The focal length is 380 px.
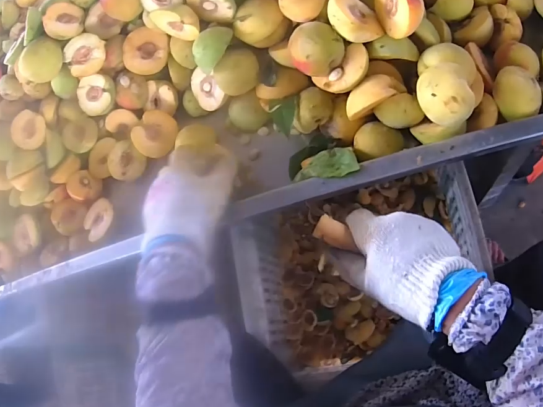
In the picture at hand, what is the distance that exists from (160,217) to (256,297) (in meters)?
0.252

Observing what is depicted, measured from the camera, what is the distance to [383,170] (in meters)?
0.351

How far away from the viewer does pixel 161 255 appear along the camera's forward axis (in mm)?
302

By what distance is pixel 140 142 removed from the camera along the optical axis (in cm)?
47.6

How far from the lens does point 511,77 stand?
0.311 meters

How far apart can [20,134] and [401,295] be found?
516mm

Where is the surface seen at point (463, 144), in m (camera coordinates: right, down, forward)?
(0.182, -0.060, 0.327)

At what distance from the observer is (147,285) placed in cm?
29.4

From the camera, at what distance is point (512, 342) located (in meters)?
0.232

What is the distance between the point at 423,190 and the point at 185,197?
1.510 ft

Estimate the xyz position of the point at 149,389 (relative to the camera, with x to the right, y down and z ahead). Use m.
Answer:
(-0.099, 0.149, 0.270)

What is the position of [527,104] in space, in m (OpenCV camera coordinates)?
(0.255, -0.106, 0.310)

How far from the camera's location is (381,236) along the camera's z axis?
0.993 feet

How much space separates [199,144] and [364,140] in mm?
198

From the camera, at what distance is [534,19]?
369 mm

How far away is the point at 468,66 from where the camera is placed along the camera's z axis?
32.4 centimetres

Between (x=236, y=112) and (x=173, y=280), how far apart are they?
0.778 feet
